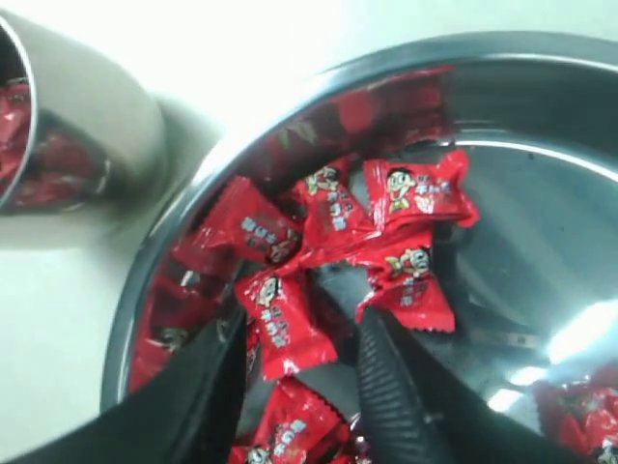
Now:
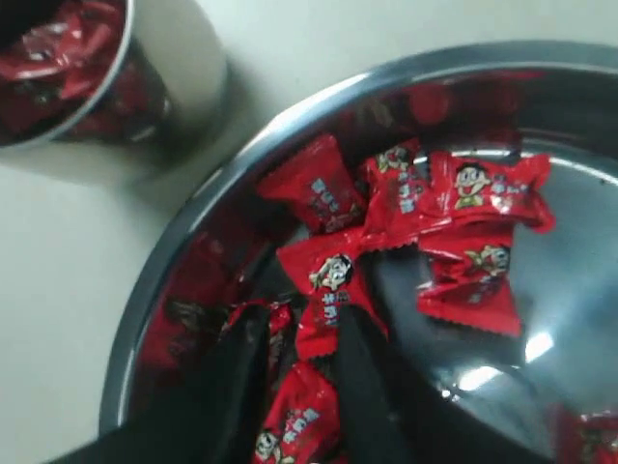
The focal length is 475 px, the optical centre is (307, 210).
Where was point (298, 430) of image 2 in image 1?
[287, 442]
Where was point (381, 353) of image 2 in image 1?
on the gripper
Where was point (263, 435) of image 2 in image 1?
[253, 451]
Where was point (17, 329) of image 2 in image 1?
[25, 390]
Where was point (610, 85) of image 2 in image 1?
[505, 63]
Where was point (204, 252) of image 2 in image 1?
[166, 290]
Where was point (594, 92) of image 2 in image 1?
[493, 72]
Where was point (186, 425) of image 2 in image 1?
on the gripper
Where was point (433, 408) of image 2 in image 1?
on the gripper
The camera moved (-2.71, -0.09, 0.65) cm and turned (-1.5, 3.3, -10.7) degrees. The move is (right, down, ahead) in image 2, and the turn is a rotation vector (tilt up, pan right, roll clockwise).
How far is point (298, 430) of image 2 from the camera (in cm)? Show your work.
Match in image 1: (287, 442)
Lens distortion: small
Without the rotation = (287, 442) rotated by (1.5, -3.3, 10.7) degrees = (219, 418)
Disparity in x = 219 - 298 = -79 px
Pixels from centre = 219 - 307 = -88 px
Depth = (focal length × move right - pixels from centre × move ahead) / disparity = (475 × (-2.71) - (-88) × 0.65) / (-79) = (-1287.25 - (-57.2)) / (-79) = -1230.05 / (-79) = 15.6 cm
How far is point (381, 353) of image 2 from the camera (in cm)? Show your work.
Match in image 1: it moves with the camera, so can't triangulate
Estimated depth ≈ 9.2 cm
